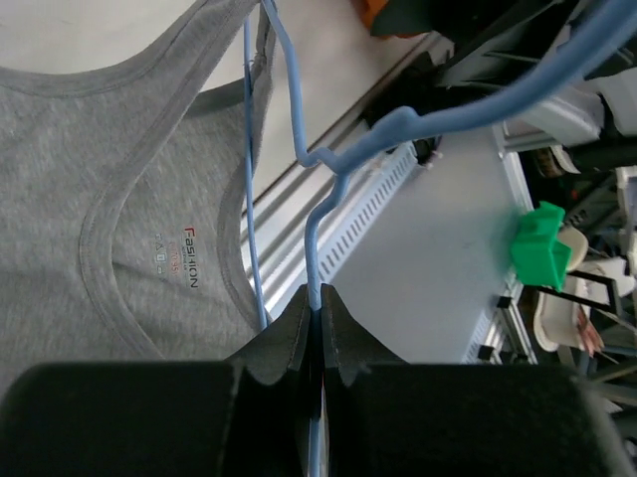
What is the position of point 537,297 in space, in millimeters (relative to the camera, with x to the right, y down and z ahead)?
(1302, 318, 2322)

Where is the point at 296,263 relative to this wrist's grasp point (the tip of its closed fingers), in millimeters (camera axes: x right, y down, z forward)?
(-24, 3, 262)

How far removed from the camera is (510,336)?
0.834 metres

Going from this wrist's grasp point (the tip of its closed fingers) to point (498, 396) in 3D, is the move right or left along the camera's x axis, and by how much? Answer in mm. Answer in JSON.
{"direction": "right", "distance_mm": 16}

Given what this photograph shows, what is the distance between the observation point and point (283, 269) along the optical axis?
40.0 cm

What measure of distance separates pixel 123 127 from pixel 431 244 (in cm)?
48.6

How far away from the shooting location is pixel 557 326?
222.0 cm

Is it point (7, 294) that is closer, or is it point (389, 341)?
point (7, 294)

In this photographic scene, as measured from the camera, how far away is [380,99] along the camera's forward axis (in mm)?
513

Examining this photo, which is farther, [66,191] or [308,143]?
[308,143]

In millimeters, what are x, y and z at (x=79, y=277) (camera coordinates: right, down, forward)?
(-133, 18, 213)

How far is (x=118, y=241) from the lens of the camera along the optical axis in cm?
22.3

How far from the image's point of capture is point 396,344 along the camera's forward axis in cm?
54.4

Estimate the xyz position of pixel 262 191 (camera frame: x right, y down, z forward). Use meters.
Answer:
(-0.057, -0.052, 0.384)

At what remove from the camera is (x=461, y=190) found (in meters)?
0.686

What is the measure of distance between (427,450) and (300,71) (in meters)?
0.439

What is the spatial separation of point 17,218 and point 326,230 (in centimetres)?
29.3

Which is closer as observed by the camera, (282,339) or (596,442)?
(596,442)

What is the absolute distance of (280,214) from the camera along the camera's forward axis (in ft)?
1.307

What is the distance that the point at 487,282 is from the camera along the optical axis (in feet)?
2.508

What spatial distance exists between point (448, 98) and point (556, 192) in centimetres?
246.9

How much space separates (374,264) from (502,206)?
1.491 feet

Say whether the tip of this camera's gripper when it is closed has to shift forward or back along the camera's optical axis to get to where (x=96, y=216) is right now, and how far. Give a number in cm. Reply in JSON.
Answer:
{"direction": "forward", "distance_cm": 6.9}

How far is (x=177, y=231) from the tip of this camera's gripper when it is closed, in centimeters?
12.5

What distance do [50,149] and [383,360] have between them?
0.229 m

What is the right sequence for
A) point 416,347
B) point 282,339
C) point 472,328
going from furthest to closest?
1. point 472,328
2. point 416,347
3. point 282,339

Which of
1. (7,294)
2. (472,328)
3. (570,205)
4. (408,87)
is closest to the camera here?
(7,294)
